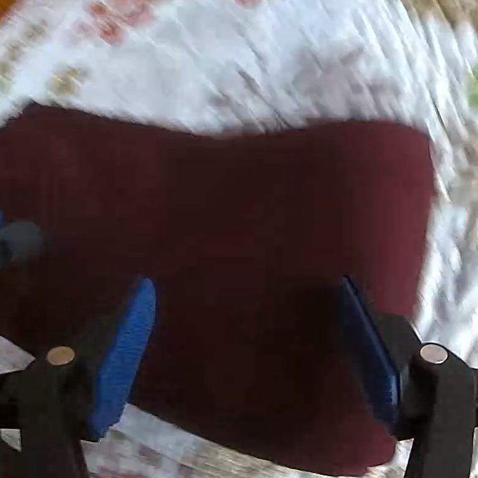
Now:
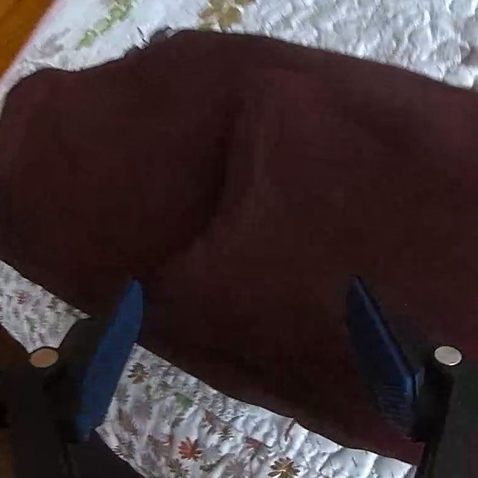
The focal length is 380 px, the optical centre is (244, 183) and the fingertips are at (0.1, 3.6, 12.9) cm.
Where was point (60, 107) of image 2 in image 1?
out of view
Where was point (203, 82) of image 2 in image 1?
[35, 146]
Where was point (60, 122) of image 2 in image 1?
out of view
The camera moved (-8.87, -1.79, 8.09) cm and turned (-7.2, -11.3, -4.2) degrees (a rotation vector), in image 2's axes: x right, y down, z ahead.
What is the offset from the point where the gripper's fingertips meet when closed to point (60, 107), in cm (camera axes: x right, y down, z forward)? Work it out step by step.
In image 1: out of view, so can't triangulate
Depth by eye ≈ 29.8 cm
Right of the camera ≈ -16.0 cm
Down from the camera ≈ -6.6 cm
Offset = (right, down, depth) - fingertips = (-16.0, -6.6, 29.8) - (0.1, 3.6, 12.9) = (-16.1, -10.2, 16.9) cm
Is that point where the fingertips would close? no
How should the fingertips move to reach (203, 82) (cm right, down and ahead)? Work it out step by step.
In image 1: (35, 146)
Lens distortion: too large to triangulate
Depth by eye ≈ 22.6 cm
Right of the camera = (x - centre x) * depth / focal length = (203 - 244) * 22.6 / 380 = -2.4 cm
Down from the camera = (y - centre y) * depth / focal length = (82 - 183) * 22.6 / 380 = -6.0 cm
Offset = (right, down, depth) - fingertips = (-2.4, -6.0, 22.6) - (0.1, 3.6, 12.9) = (-2.5, -9.6, 9.7) cm
Is that point where the fingertips would close? no
